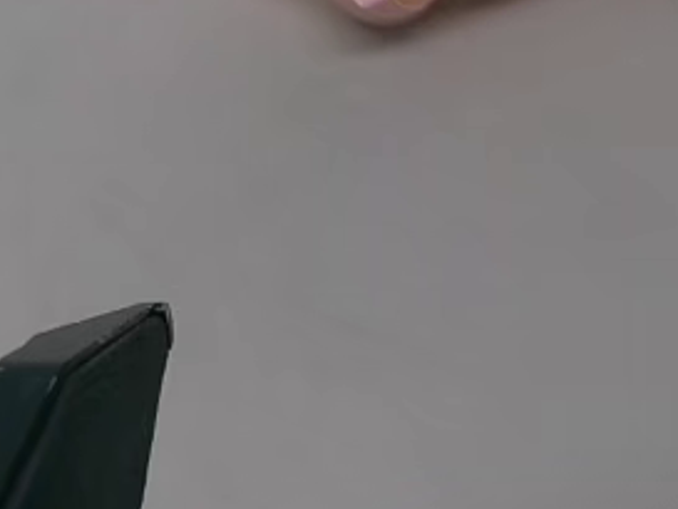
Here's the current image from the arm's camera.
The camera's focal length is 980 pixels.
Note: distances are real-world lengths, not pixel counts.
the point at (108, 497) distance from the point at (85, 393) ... 1 centimetre.
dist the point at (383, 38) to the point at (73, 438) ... 27 centimetres.
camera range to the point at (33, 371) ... 8 centimetres.
